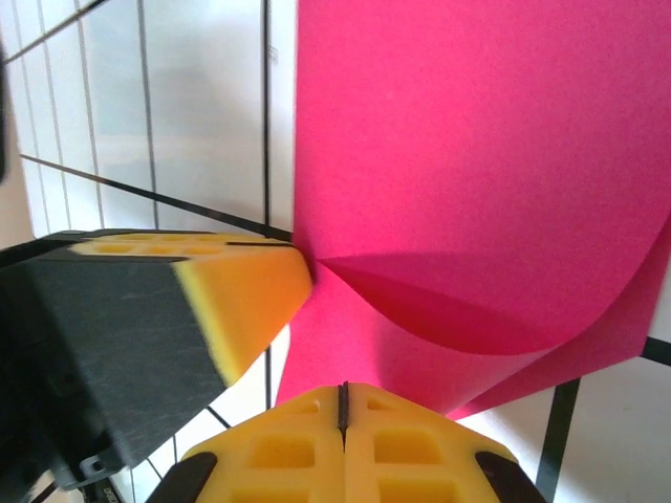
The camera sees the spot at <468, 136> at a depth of 3.4 inches.
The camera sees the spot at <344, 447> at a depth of 2.5 inches.
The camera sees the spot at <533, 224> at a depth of 3.1 inches.
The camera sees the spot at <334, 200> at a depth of 4.7 inches.
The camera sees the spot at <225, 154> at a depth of 6.2 inches.
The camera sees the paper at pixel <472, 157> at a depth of 3.4 inches.
